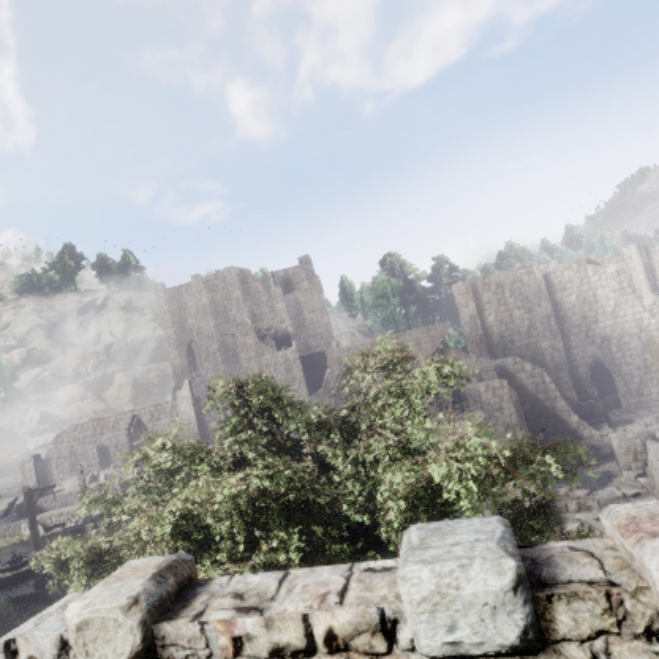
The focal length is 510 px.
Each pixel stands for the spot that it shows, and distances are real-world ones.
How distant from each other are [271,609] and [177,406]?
40804mm

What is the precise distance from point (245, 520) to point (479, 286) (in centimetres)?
3664

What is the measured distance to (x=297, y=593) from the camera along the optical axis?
3.26m

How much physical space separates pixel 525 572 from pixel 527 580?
0.13 feet

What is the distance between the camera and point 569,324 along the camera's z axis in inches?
1568

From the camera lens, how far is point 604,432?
30133 millimetres

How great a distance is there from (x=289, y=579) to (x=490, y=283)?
131 feet

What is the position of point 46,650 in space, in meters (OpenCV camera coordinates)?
(-2.01, 2.27, 3.39)

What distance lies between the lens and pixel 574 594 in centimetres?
271

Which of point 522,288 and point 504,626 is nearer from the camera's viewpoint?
point 504,626

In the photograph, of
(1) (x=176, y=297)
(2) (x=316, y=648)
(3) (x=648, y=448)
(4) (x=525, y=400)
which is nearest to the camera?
(2) (x=316, y=648)

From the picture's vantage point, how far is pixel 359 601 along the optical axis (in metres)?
3.01

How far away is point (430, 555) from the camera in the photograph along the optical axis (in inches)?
116

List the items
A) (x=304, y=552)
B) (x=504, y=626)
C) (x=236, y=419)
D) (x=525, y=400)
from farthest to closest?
(x=525, y=400) > (x=236, y=419) > (x=304, y=552) > (x=504, y=626)

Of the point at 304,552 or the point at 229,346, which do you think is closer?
the point at 304,552

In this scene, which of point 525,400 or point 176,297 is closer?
point 525,400

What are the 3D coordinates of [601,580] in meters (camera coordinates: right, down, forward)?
(1.34, 1.27, 2.76)

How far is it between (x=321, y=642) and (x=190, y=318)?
61.6m

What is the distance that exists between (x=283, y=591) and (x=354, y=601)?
0.55 metres

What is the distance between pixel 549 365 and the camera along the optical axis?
1569 inches

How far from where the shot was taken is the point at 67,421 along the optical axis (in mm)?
73558

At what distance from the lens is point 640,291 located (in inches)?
1848

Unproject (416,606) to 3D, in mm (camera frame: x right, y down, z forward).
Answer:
(438, 1470, 2788)
